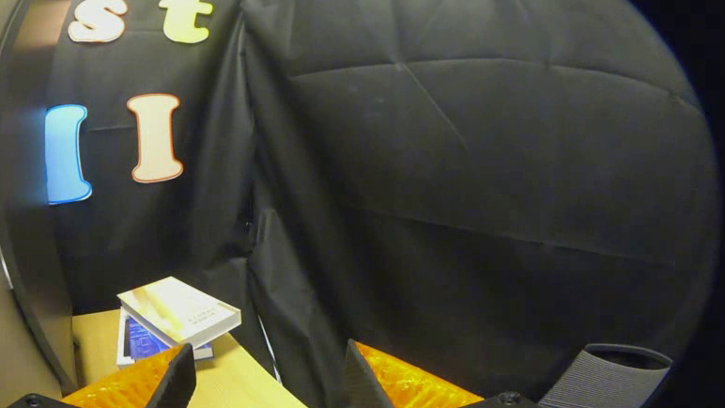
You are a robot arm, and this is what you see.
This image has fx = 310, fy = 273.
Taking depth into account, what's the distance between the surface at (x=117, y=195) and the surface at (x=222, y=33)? 739 millimeters
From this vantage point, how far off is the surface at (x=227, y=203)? 892 millimeters
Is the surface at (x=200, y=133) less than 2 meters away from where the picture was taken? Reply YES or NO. YES
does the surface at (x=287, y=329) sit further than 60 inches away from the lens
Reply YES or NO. NO
